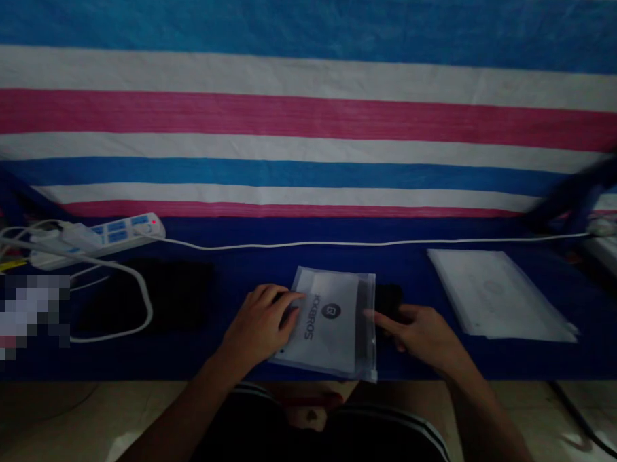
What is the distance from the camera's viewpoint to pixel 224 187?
18.54 inches

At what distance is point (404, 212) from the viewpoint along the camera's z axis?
55.4cm

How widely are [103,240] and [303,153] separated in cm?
45.5

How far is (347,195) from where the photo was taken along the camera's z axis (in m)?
0.512

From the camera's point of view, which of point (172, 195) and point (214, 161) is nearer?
point (214, 161)

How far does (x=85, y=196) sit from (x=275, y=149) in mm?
446

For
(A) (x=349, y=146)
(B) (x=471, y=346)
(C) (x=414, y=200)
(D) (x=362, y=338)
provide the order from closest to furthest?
(D) (x=362, y=338), (A) (x=349, y=146), (C) (x=414, y=200), (B) (x=471, y=346)

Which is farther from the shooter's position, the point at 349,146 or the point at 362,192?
the point at 362,192

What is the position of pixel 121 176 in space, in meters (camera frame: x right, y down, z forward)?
(-0.389, -0.152, 0.423)

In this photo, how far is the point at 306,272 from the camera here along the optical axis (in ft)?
1.322

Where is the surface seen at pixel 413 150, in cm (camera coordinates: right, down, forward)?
(19.0, -19.8, 42.0)

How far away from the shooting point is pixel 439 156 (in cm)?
43.0

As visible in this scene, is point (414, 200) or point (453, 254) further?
point (414, 200)

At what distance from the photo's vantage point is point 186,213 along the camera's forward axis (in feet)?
1.667

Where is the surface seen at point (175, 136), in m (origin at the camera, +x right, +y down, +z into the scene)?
(-0.240, -0.227, 0.376)

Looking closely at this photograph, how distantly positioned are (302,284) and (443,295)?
246 mm

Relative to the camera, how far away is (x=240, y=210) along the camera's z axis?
51.8 centimetres

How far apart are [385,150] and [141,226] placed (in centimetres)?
52.3

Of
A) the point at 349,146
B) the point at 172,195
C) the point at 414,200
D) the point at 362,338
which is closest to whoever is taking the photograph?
the point at 362,338

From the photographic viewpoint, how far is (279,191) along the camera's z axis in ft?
1.605

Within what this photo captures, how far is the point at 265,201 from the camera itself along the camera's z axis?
1.657 ft

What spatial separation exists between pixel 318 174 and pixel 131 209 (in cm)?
45.5

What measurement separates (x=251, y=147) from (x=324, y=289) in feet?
1.208
